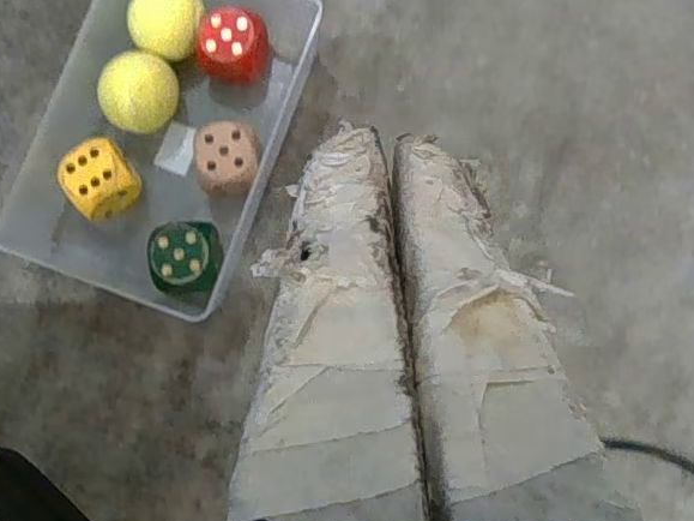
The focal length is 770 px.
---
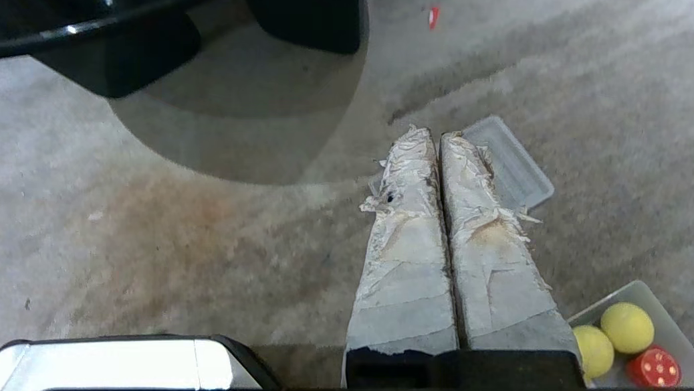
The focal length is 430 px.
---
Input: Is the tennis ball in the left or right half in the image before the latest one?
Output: left
